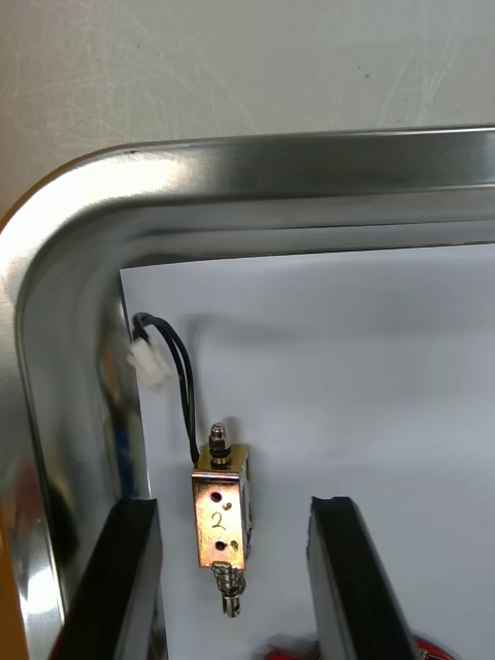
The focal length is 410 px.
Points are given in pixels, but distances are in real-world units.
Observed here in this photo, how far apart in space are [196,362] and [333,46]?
0.091 meters

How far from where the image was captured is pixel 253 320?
0.113 metres

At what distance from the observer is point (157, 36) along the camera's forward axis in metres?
0.101

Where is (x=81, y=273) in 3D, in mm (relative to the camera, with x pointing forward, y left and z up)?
(94, 36, 11)

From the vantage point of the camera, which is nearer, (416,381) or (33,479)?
(33,479)

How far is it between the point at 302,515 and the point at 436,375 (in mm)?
58

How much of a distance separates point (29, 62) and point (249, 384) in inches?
4.00

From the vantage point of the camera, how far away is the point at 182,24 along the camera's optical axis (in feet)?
0.332

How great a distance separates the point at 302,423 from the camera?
11.9 cm

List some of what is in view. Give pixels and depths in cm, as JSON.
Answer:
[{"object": "metal tray", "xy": [259, 180], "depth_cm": 7.8}]

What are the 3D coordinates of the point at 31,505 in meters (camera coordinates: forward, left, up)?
(0.090, 0.046, -0.042)

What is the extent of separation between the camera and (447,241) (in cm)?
11.1

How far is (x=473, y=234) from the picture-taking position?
0.360 feet

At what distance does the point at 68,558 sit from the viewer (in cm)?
9.6

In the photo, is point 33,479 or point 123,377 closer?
point 33,479

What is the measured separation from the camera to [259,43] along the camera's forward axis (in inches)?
4.05

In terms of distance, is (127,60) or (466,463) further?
(466,463)
